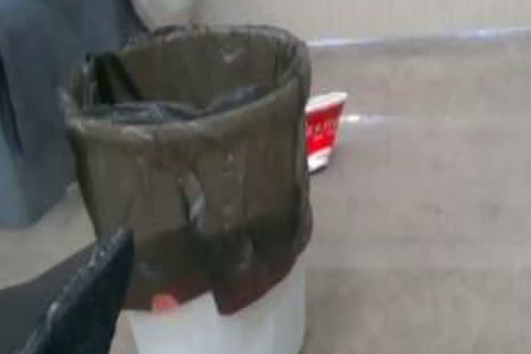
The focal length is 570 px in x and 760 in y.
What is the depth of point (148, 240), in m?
0.484
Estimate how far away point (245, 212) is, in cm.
48.9
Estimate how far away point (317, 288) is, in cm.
71.7
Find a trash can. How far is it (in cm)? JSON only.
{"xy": [185, 123], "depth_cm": 44.3}
